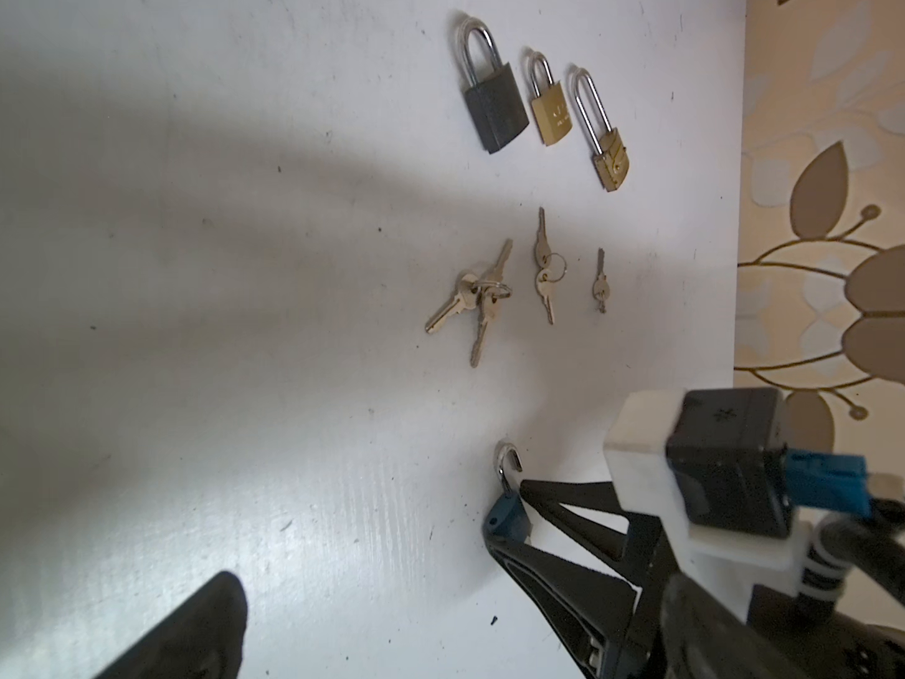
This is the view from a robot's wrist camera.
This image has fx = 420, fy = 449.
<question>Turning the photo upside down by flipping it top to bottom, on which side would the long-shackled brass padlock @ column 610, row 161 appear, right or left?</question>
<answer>right</answer>
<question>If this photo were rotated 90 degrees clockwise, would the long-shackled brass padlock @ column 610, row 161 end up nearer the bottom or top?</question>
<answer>bottom</answer>
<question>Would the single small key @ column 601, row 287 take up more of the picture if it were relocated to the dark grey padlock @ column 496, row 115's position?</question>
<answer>yes</answer>
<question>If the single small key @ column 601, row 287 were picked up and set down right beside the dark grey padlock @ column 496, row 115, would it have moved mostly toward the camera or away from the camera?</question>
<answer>toward the camera</answer>
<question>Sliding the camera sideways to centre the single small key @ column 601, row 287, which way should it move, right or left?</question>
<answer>right</answer>
